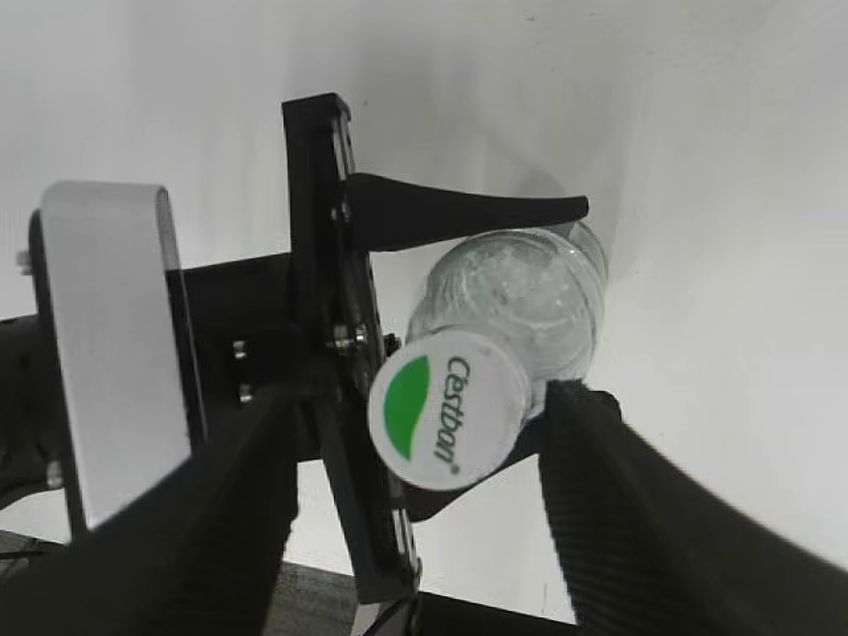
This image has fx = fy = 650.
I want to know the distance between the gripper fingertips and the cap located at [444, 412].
15 millimetres.
